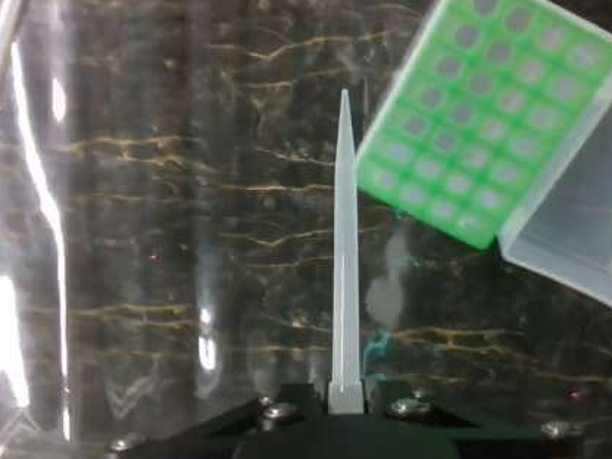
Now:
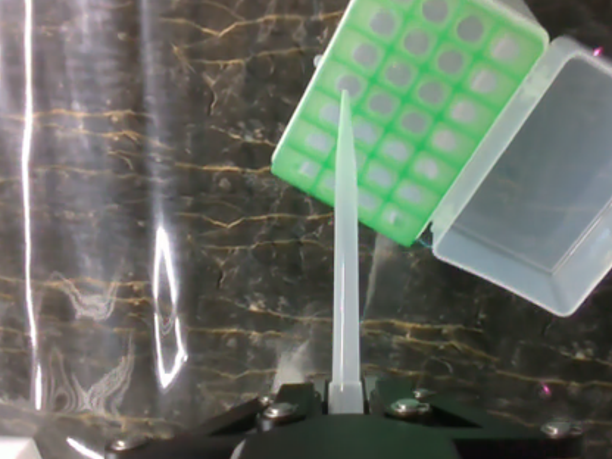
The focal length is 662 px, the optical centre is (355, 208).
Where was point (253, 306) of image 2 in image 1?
[296, 323]
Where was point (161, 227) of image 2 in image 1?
[203, 249]
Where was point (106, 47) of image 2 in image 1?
[153, 75]
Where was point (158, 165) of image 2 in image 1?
[203, 188]
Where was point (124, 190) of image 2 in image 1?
[168, 215]
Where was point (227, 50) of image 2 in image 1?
[275, 73]
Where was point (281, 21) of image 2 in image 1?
[329, 43]
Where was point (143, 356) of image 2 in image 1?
[183, 380]
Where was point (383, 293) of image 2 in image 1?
[425, 302]
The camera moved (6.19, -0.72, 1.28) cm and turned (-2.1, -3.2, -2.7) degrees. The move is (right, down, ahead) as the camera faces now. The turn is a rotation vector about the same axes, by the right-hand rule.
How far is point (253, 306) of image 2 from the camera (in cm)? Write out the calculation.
Same point in image 1: (296, 323)
Lens distortion: small
With the camera's turn undone = (296, 323) rotated by (2.1, 3.2, 2.7) degrees = (329, 296)
Shift in x = 329 - 253 = 76 px
Pixels from centre = 329 - 355 = -26 px
Depth = (focal length * move right - pixels from centre * move ahead) / shift = (662 * 6.19 - (-26) * 1.28) / 76 = (4097.78 - (-33.28)) / 76 = 4131.06 / 76 = 54.4 cm
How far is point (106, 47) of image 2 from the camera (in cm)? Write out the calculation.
Same point in image 1: (153, 75)
Lens distortion: small
With the camera's turn undone = (153, 75) rotated by (2.1, 3.2, 2.7) degrees = (198, 43)
Shift in x = 198 - 106 = 92 px
Pixels from centre = 198 - 355 = -157 px
Depth = (focal length * move right - pixels from centre * move ahead) / shift = (662 * 6.19 - (-157) * 1.28) / 92 = (4097.78 - (-200.96)) / 92 = 4298.74 / 92 = 46.7 cm
